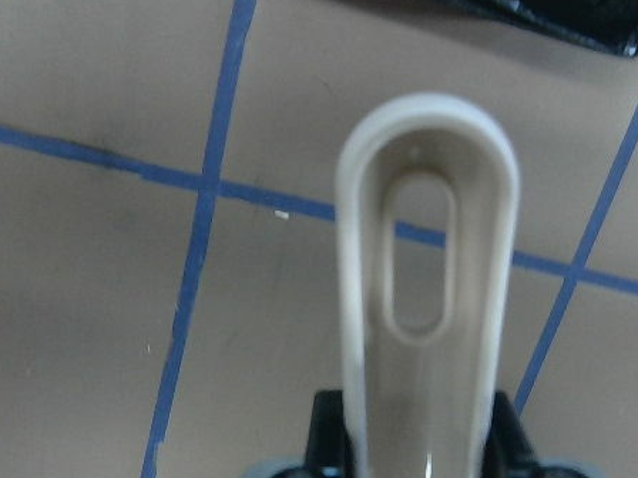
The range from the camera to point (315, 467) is 0.113m.
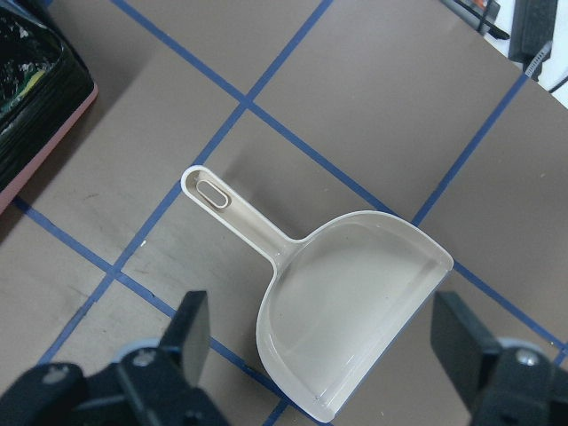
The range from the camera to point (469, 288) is 0.481m.
